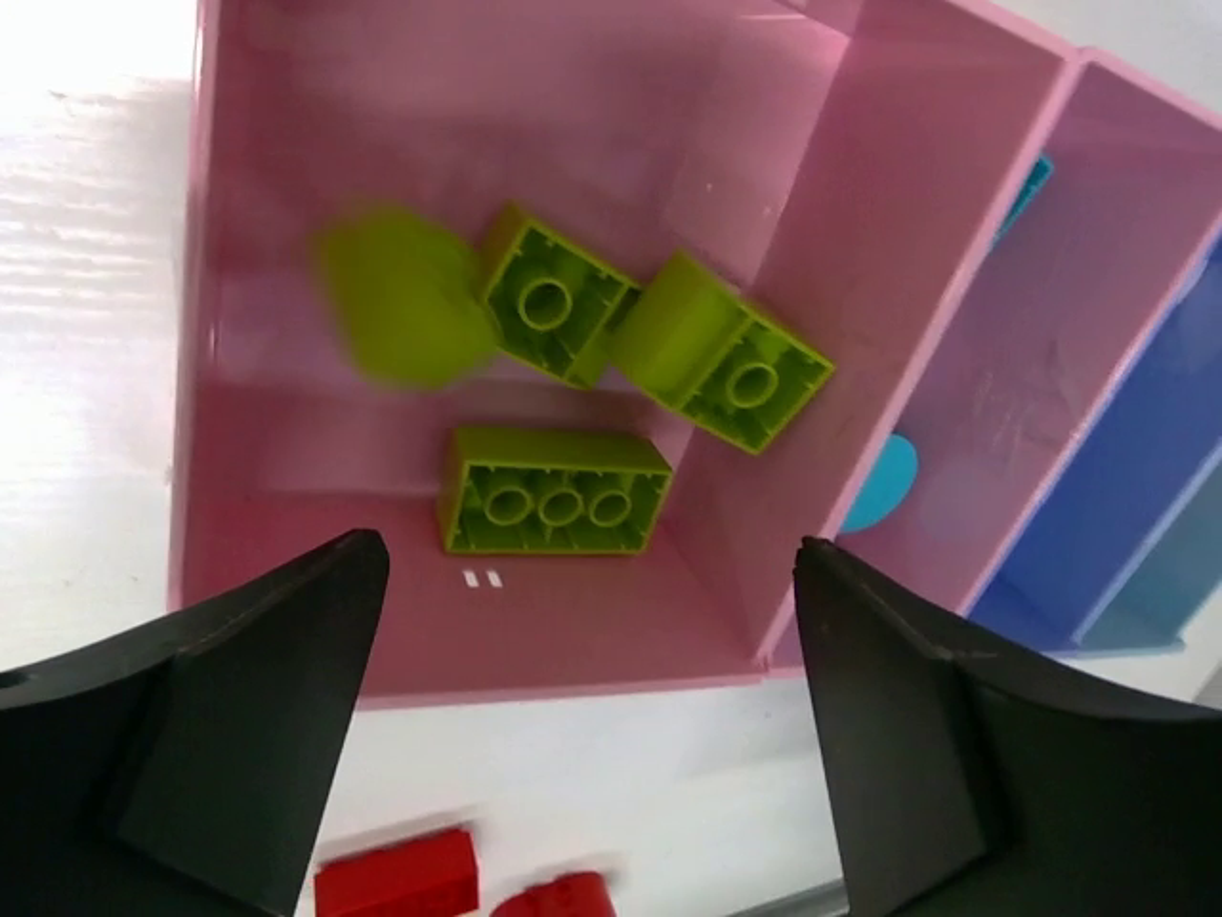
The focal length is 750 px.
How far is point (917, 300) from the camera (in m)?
0.171
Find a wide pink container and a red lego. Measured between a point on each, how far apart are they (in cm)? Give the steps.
Wide pink container: at (837, 151), depth: about 19.8 cm
Red lego: at (422, 877), depth: about 30.1 cm
Difference across the image: about 28.5 cm
Depth difference = 30.1 - 19.8 = 10.3 cm
Distance = sqrt(difference across the image^2 + depth difference^2) = sqrt(28.5^2 + 10.3^2) = 30.3 cm
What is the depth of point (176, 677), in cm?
8.0
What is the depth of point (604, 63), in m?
0.179
